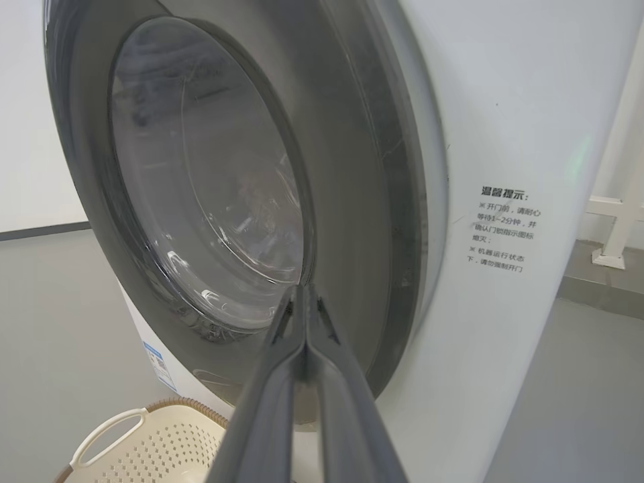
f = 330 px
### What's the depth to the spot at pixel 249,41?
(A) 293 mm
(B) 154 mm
B

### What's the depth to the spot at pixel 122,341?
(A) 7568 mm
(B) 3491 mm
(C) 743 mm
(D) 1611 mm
C

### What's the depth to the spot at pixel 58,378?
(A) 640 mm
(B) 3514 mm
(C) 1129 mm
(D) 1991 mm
A

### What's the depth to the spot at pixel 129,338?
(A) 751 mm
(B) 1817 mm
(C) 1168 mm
A

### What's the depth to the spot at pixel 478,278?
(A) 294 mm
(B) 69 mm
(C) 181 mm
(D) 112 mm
C

